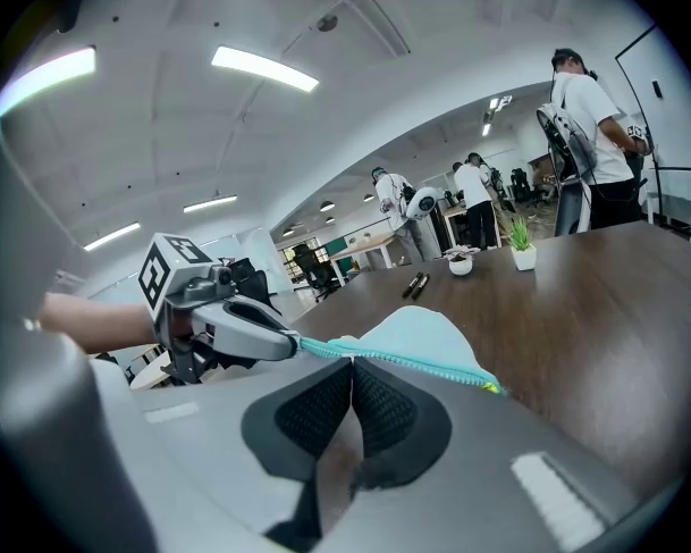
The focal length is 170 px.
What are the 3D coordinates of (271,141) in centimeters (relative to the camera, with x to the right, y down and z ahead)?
(-150.3, -268.9, 275.6)

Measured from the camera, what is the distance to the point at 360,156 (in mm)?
2596

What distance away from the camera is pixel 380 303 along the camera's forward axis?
1.565 ft

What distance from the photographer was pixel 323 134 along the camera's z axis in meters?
2.699

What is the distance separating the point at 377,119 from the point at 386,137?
1.165 ft

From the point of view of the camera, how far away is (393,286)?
55.6 centimetres

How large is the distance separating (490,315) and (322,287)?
297.9 cm

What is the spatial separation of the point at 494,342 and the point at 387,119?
3.166 metres

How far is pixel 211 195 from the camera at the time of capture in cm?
332.7

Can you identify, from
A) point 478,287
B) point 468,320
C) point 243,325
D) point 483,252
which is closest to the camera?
point 243,325

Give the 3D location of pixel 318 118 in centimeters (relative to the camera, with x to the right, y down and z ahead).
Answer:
(-55.5, -301.8, 256.7)

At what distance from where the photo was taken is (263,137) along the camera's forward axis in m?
2.561

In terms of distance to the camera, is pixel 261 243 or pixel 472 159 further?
pixel 261 243

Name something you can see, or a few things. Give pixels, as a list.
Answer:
- teal zipper (418, 362)

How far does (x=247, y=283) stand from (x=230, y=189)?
141.17 inches

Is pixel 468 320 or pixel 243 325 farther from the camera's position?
pixel 468 320

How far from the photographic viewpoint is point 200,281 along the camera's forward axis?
0.505ft

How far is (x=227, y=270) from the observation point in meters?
0.184
